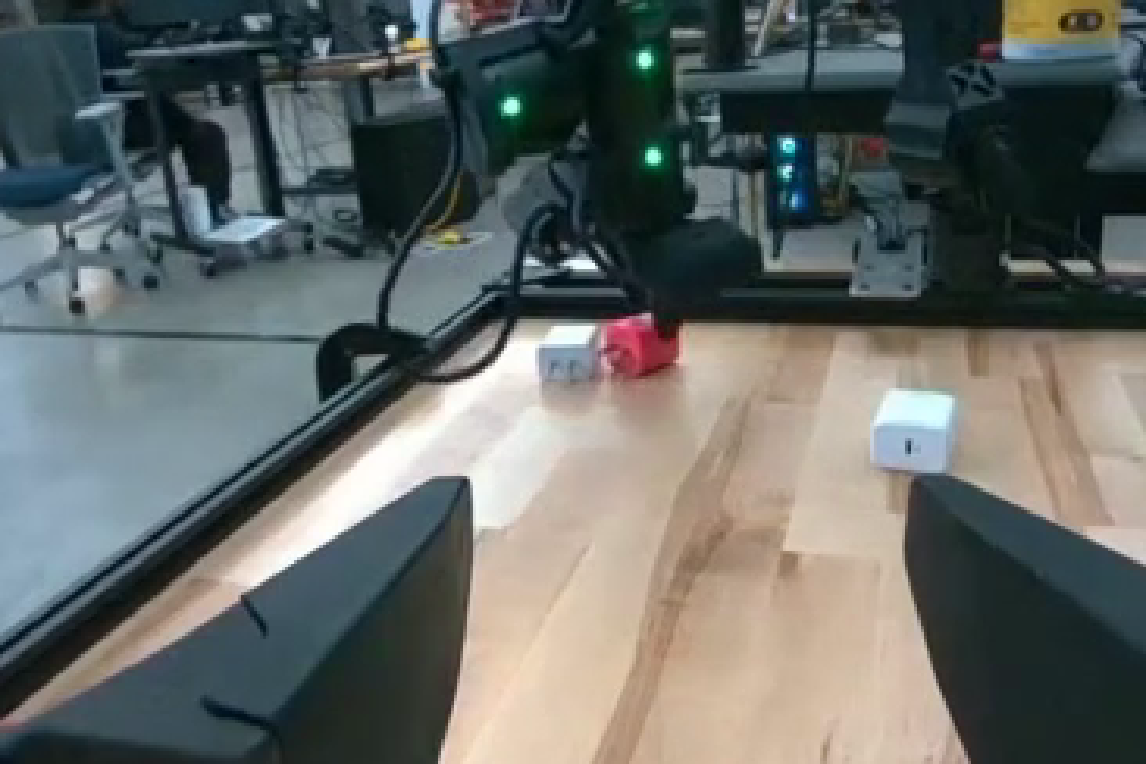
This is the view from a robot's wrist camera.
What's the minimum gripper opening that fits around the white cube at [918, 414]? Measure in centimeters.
Looks like 3.8 cm.
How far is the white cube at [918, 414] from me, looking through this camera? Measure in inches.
20.5 in, roughly.
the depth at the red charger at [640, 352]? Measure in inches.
Approximately 26.7 in.
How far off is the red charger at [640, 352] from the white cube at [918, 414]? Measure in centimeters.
Close to 21.1 cm.
